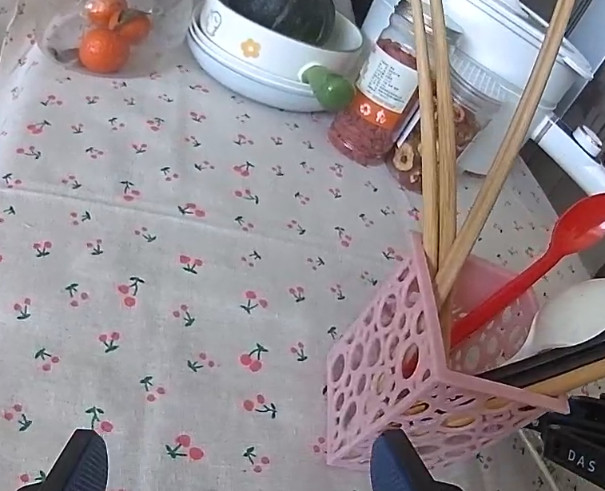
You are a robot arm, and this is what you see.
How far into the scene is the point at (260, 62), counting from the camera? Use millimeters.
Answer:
390 mm
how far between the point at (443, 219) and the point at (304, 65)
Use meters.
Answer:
0.240 m
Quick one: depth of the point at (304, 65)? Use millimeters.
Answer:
391 mm
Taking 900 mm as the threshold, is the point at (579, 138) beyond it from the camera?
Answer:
No
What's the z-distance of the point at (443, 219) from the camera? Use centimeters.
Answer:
20.3 cm
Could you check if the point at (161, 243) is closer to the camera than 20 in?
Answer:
Yes
